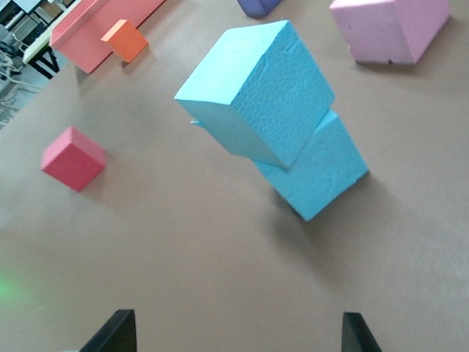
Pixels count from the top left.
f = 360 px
(1) Is the table block at (73, 159) small enough across to fit a 2 in opening?
Solution: no
(2) Can you tell me which is farther away, the table block at (73, 159) or the orange cube at (126, 40)?
Solution: orange cube
